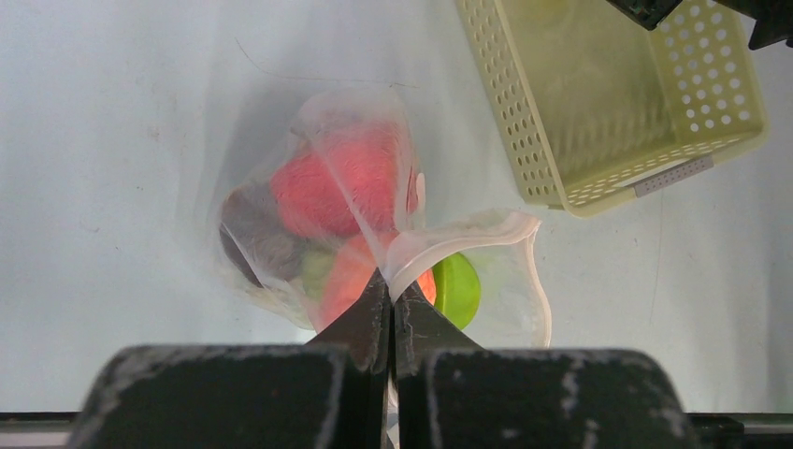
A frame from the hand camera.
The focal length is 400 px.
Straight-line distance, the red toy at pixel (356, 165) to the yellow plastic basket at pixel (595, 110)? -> I'd say 29.7 cm.
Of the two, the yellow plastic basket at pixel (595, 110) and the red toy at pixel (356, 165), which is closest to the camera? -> Pretty sure it's the red toy.
